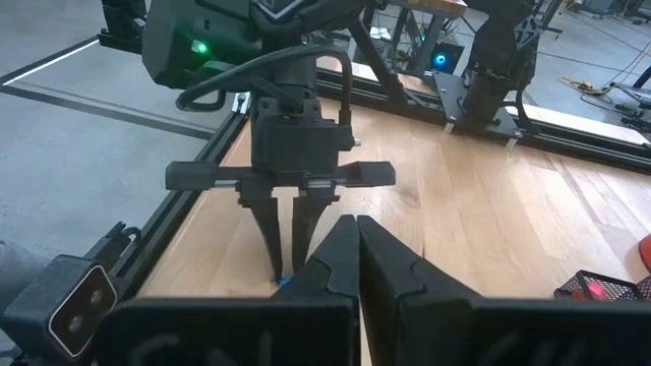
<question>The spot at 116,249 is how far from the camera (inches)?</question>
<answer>9.3 in</answer>
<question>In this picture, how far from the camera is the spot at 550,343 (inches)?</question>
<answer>1.4 in</answer>
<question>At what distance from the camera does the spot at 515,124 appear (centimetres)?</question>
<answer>54.9 cm</answer>
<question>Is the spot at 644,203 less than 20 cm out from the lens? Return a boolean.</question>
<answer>False</answer>
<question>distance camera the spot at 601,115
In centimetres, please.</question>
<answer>295.4 cm</answer>
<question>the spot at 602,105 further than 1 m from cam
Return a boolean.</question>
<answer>True</answer>
